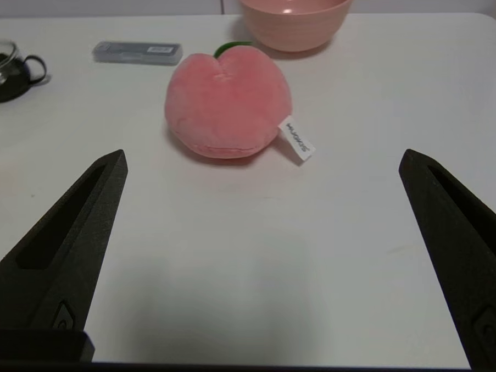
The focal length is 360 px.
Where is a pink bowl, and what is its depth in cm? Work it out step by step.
Pixel: (285, 26)
Opposite edges: (243, 14), (346, 14)
Span in the image = 346 - 243 = 103 px
Real span: about 12.4 cm
Depth = focal length * real span / span in the image = 360 * 12.4 / 103 = 43.3 cm
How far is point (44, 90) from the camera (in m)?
0.471
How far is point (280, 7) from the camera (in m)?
0.521
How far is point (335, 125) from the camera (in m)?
0.390
